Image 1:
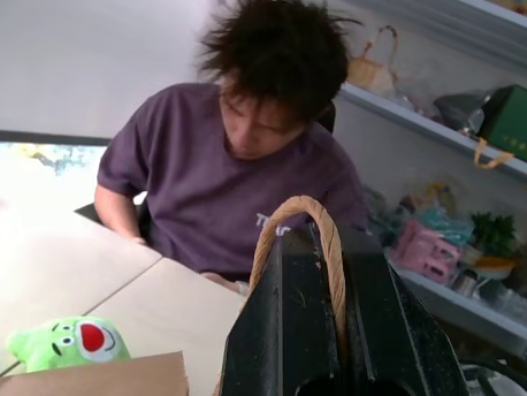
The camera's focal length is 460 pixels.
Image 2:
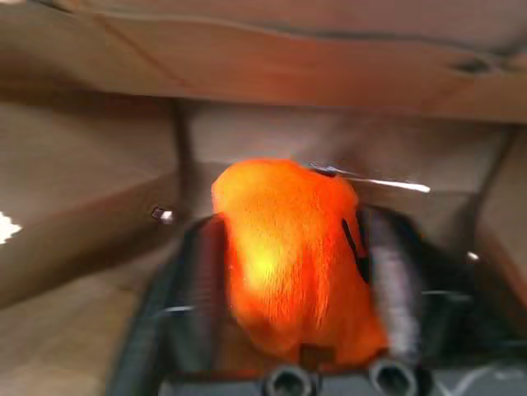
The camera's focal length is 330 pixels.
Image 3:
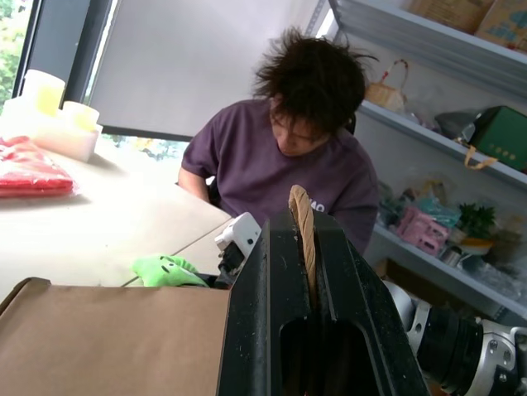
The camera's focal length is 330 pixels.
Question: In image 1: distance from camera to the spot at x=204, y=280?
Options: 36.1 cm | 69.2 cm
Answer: 69.2 cm

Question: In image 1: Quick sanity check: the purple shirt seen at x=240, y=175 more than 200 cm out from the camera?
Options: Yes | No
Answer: No

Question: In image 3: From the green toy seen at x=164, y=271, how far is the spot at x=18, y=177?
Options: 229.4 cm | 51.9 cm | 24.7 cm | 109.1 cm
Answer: 24.7 cm

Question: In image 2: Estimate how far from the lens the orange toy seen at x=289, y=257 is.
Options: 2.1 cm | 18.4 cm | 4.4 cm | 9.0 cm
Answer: 9.0 cm

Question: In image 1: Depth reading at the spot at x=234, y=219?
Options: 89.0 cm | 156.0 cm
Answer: 89.0 cm

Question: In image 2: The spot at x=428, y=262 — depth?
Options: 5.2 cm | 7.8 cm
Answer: 7.8 cm

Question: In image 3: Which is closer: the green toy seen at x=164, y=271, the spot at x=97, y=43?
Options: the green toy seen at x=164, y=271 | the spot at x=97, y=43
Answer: the green toy seen at x=164, y=271

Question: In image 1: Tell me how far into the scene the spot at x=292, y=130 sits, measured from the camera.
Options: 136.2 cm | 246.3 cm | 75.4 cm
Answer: 75.4 cm

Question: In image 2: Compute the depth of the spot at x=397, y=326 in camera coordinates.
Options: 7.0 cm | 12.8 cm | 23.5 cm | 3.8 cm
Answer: 7.0 cm

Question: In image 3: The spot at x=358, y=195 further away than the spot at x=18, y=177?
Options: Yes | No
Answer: Yes

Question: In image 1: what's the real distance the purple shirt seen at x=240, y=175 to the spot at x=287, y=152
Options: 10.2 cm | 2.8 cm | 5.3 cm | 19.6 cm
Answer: 10.2 cm

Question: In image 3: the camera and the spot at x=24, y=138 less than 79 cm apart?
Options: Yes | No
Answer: Yes

